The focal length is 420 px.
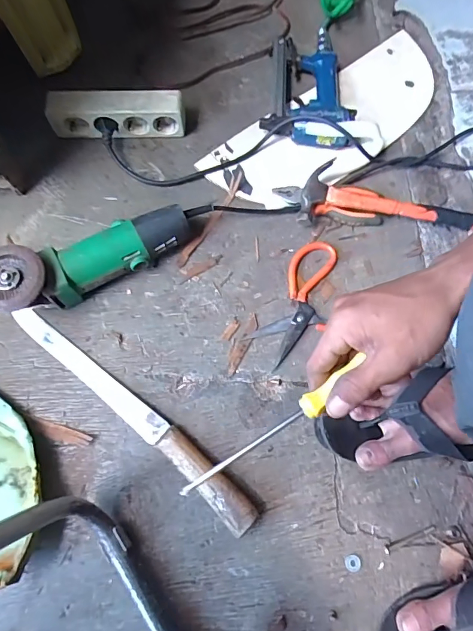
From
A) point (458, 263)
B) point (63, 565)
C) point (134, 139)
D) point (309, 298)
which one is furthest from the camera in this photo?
point (134, 139)

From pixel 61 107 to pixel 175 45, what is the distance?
0.223 m

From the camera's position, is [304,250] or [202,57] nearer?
[304,250]

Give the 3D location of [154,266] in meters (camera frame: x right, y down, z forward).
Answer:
(-0.115, -0.068, 0.586)

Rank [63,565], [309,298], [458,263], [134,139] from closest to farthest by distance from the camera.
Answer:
1. [458,263]
2. [63,565]
3. [309,298]
4. [134,139]

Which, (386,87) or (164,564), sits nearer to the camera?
(164,564)

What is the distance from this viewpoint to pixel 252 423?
1.733 feet

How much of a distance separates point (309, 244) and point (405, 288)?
0.302m

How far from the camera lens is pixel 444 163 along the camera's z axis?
648 mm

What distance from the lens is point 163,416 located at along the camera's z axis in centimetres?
52.2

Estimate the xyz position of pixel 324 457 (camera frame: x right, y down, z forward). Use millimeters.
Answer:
(109, 176, 518)

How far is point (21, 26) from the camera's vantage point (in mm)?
586

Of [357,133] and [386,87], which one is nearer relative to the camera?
[357,133]

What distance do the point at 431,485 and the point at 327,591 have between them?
0.178m

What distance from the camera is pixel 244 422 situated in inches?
20.78

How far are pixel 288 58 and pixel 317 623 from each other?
31.46 inches

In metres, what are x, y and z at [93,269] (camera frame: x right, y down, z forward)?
(-0.180, -0.058, 0.526)

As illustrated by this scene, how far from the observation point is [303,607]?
47.0cm

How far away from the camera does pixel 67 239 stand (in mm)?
601

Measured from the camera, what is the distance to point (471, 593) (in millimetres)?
439

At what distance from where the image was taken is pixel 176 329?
0.563 m

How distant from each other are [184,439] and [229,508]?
92 mm

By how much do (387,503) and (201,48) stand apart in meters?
0.742
